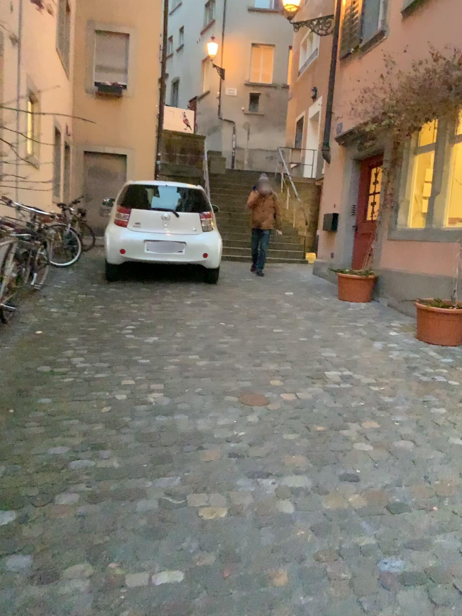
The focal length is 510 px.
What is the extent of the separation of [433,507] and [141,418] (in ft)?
5.13

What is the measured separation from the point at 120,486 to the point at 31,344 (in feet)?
7.41

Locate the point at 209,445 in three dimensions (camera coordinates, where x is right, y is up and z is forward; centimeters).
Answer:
(-11, -74, 264)

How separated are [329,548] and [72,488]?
1.10 meters

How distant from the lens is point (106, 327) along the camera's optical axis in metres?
4.75

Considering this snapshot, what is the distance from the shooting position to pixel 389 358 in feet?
14.0

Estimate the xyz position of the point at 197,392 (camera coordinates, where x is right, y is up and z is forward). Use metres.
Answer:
(-0.21, -0.60, 3.35)

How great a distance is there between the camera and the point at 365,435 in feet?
9.26

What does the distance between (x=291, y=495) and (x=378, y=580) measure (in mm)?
534

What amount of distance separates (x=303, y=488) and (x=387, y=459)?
1.81ft

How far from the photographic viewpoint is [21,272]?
469cm

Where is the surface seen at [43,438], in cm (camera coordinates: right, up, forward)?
(-96, -71, 264)

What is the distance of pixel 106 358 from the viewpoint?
12.8ft

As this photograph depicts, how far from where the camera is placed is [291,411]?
10.2 feet

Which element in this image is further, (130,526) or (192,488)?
(192,488)

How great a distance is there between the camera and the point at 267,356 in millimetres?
4176

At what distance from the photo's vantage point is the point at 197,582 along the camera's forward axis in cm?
169

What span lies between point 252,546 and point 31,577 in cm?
76

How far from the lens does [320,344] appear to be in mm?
4578
